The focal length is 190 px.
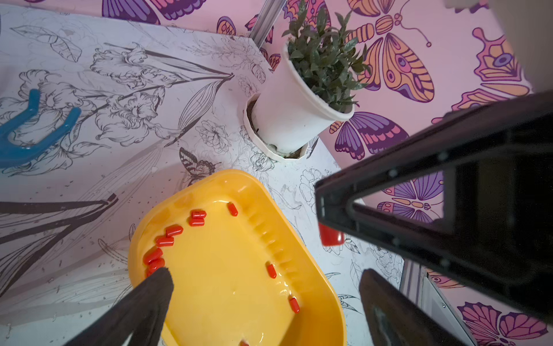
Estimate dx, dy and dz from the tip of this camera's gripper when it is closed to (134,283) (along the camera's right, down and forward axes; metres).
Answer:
(-0.102, 0.032, 0.055)

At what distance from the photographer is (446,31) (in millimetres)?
363

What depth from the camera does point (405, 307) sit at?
2.72 inches

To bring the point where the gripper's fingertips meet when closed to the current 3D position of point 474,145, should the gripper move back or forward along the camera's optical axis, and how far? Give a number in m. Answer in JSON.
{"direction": "back", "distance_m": 0.033}

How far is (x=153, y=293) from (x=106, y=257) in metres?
0.169

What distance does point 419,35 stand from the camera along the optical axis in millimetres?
386

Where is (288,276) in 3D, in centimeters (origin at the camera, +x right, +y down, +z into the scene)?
(3.1, 14.8, 28.8)

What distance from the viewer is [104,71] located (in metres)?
0.280

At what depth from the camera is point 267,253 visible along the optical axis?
0.292 metres

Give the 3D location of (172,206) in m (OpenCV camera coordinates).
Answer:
(-0.098, 0.036, 0.202)

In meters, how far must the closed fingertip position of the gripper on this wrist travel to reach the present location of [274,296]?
0.212

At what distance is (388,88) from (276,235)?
0.416 metres

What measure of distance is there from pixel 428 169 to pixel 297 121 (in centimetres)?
27.4

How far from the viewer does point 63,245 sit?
0.183 meters

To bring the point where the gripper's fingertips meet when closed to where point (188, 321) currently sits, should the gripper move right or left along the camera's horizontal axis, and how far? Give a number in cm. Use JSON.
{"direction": "left", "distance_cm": 8.4}

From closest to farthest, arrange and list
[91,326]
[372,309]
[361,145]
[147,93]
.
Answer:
[91,326], [372,309], [147,93], [361,145]

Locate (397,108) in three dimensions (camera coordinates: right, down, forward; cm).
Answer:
(30.7, -13.5, 45.4)

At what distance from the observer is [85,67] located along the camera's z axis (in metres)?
0.268

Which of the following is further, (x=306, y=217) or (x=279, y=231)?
(x=306, y=217)

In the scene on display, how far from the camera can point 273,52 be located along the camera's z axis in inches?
23.84

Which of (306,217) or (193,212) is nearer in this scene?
(193,212)

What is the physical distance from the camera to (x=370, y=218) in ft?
0.272

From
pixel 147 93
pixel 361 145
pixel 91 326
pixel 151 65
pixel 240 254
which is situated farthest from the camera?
pixel 361 145

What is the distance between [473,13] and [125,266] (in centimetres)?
62.7

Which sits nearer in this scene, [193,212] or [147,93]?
[193,212]

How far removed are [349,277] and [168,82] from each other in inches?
18.57

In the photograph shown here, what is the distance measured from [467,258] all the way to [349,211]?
1.60 inches
